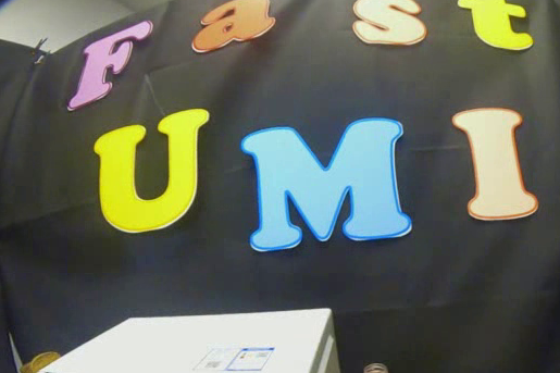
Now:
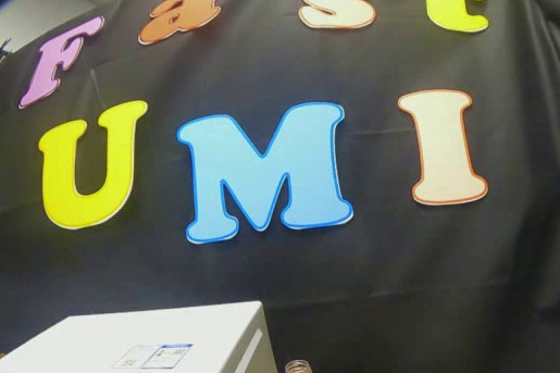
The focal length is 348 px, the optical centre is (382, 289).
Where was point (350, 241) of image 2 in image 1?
[408, 253]
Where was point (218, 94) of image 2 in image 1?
[277, 105]
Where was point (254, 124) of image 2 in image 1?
[317, 137]
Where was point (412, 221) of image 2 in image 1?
[467, 234]
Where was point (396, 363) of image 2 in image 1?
[450, 370]
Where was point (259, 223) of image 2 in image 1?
[322, 233]
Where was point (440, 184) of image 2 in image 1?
[494, 200]
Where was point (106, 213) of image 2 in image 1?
[168, 219]
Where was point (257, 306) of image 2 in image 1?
[327, 313]
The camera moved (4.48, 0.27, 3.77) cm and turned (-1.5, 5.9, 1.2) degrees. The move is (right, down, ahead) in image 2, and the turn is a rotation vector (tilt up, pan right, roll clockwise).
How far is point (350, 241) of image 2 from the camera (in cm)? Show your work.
Same point in image 1: (408, 253)
Lens distortion: too large to triangulate
Estimated depth ≈ 63.7 cm
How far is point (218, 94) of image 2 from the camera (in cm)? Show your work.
Same point in image 1: (277, 105)
Lens distortion: too large to triangulate
Estimated depth ≈ 55.4 cm
